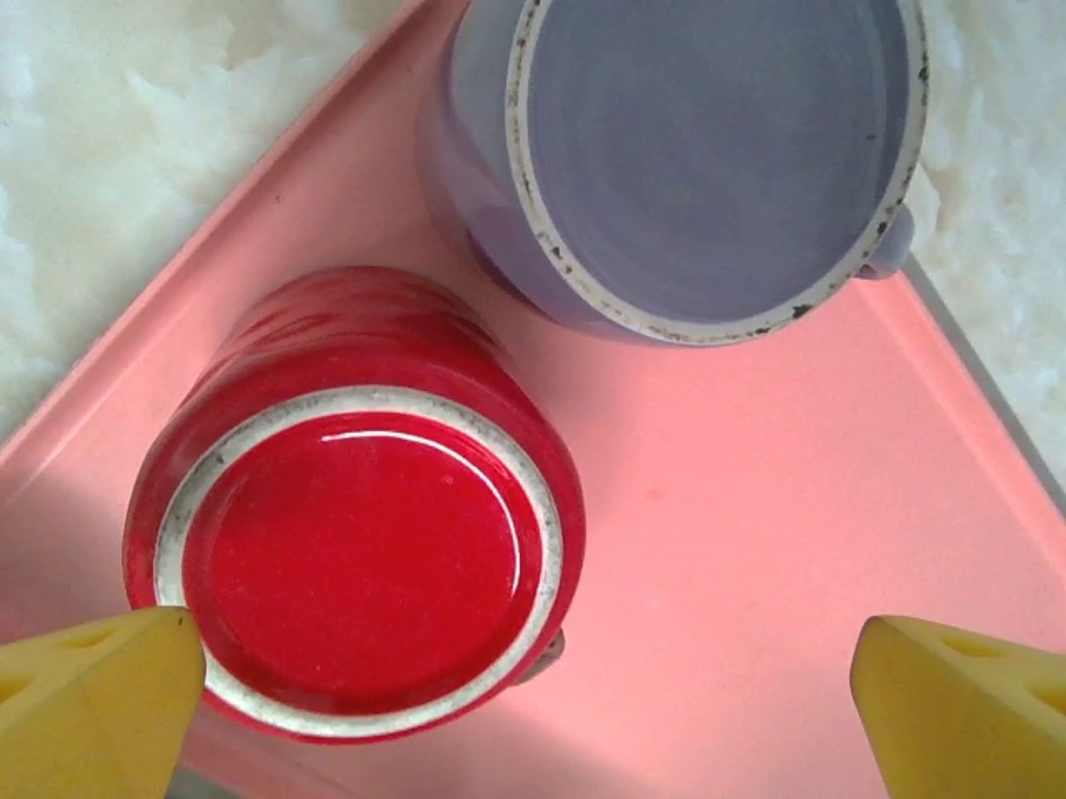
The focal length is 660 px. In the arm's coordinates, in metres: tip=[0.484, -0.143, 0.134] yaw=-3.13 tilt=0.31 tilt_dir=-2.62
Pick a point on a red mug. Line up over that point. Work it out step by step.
Red mug: at (360, 531)
Spot straight below the gripper: (489, 555)
Error right in the picture ≈ -0.022 m
Error up in the picture ≈ 0.006 m
Picture right, in the arm's axes = (cos(yaw), sin(yaw)) = (cos(-3.13), sin(-3.13)) = (-1.000, -0.012)
Picture up, in the arm's axes = (-sin(yaw), cos(yaw)) = (0.012, -1.000)
Move = error right * picture right + error up * picture up = -0.022 * (-1.000, -0.012) + 0.006 * (0.012, -1.000) = (0.022, -0.006) m
Goal = tip + move = (0.484, -0.143) + (0.022, -0.006) = (0.506, -0.149) m
Length of the move = sqrt(0.022^2 + (-0.006)^2) = 0.023 m
Lined up to begin with (within 0.02 m)? 0.023 >= 0.02, so no
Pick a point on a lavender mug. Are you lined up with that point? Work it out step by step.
Lavender mug: at (698, 150)
Spot straight below the gripper: (489, 555)
Error right in the picture ≈ 0.034 m
Error up in the picture ≈ 0.069 m
Picture right, in the arm's axes = (cos(yaw), sin(yaw)) = (cos(-3.13), sin(-3.13)) = (-1.000, -0.012)
Picture up, in the arm's axes = (-sin(yaw), cos(yaw)) = (0.012, -1.000)
Move = error right * picture right + error up * picture up = 0.034 * (-1.000, -0.012) + 0.069 * (0.012, -1.000) = (-0.033, -0.069) m
Goal = tip + move = (0.484, -0.143) + (-0.033, -0.069) = (0.451, -0.212) m
Length of the move = sqrt((-0.033)^2 + (-0.069)^2) = 0.076 m
Lined up (within 0.02 m)? 0.076 >= 0.02, so no
